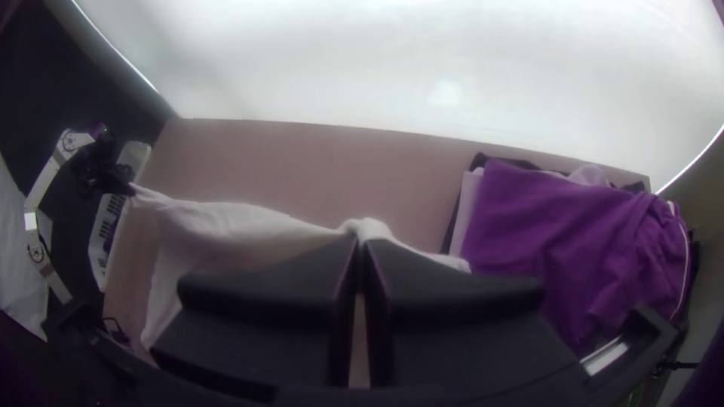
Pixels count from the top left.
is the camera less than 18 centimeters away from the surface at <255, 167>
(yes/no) No
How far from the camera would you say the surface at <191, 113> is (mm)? About 928 millimeters from the camera.
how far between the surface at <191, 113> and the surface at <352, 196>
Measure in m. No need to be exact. Around 0.98 meters, point to point.
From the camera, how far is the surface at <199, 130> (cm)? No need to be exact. Roughly 56 centimeters.
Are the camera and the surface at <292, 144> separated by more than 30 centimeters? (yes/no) Yes
